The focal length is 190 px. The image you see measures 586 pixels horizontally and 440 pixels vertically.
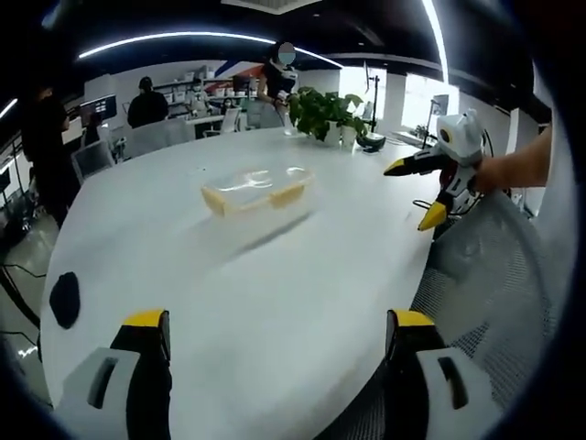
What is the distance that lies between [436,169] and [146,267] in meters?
0.505

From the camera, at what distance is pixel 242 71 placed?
13.315ft

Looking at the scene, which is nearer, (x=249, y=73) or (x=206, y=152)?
(x=206, y=152)

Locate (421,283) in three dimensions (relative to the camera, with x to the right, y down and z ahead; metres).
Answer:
(0.204, 0.094, 0.237)

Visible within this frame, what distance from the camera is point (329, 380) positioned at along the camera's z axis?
12.6 cm

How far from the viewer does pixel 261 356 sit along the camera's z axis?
0.480ft

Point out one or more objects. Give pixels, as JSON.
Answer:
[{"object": "container", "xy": [257, 190]}]

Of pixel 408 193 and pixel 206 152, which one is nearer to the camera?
pixel 408 193

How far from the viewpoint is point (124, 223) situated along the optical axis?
295mm

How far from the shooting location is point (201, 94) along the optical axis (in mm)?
3724

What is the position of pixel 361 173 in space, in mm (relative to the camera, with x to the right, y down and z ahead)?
(221, -148, 556)

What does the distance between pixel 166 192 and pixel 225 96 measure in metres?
4.955

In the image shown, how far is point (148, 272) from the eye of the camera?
0.688 feet

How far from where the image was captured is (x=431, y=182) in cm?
58.9

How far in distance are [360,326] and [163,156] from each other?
938 mm

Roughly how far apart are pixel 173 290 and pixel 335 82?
249.85 inches

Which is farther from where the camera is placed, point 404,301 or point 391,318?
point 404,301

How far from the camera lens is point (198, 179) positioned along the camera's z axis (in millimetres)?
472
